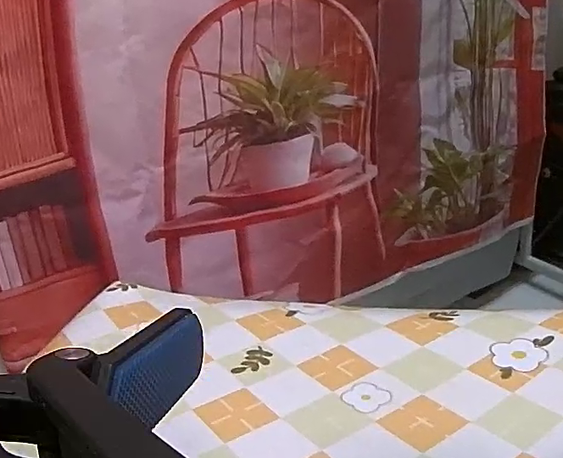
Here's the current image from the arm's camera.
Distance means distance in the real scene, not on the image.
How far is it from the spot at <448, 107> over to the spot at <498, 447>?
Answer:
The Euclidean distance from the spot at <448, 107> to the spot at <498, 447> measures 0.902 m.
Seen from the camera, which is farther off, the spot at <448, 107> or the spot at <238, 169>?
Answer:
In this photo, of the spot at <448, 107> and the spot at <238, 169>, the more distant one is the spot at <448, 107>.
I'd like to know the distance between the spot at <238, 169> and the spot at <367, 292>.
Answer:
Between the spot at <238, 169> and the spot at <367, 292>, the distance is 0.411 m.
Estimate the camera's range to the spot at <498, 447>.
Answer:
The depth of the spot at <498, 447> is 0.466 m.
